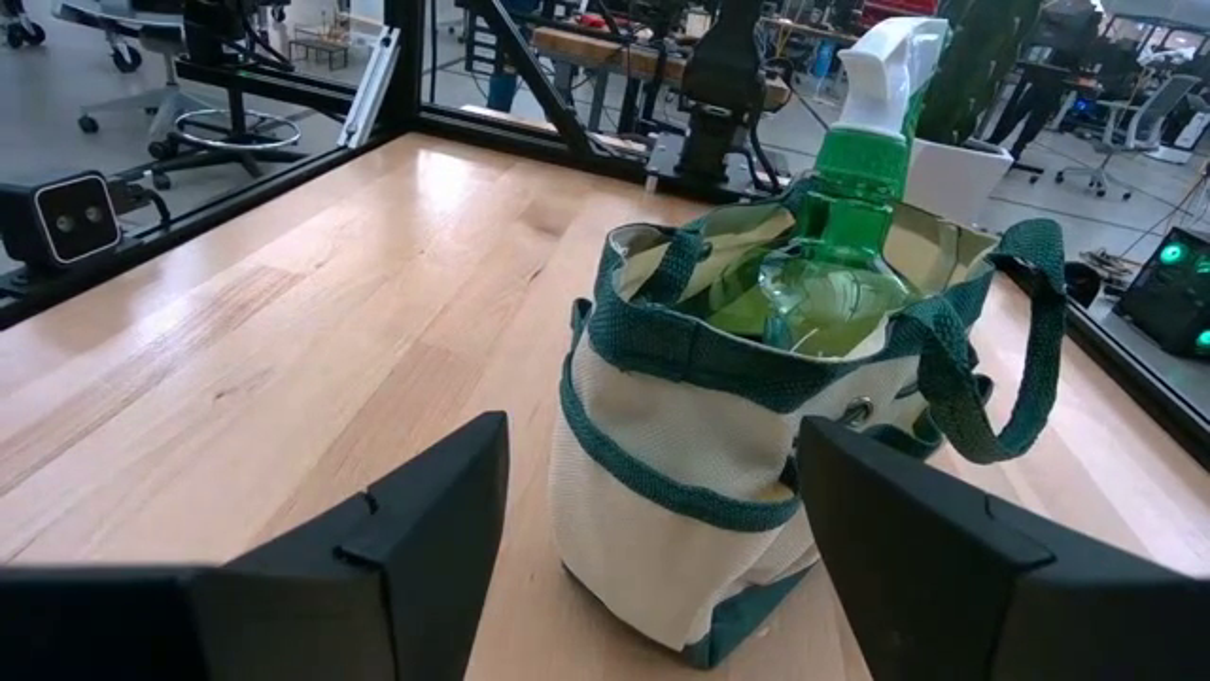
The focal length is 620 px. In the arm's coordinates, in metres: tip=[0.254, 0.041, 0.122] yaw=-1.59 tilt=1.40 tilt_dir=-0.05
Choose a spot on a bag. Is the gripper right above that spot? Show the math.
Bag: pixel (683, 530)
Spot straight below the gripper: below the image
Offset right in the image ≈ 0.024 m
Offset up in the image ≈ 0.041 m
Image right, in the arm's axes = (cos(yaw), sin(yaw)) = (cos(-1.59), sin(-1.59)) = (-0.019, -1.000)
Image up, in the arm's axes = (-sin(yaw), cos(yaw)) = (1.000, -0.019)
Move = offset right × image right + offset up × image up = 0.024 × (-0.019, -1.000) + 0.041 × (1.000, -0.019) = (0.041, -0.025) m
New position = tip + move = (0.254, 0.041) + (0.041, -0.025) = (0.295, 0.016) m
Distance to move = √(0.041² + (-0.025)²) = 0.048 m
Lined up (within 0.02 m)? 0.048 ≥ 0.02, so no
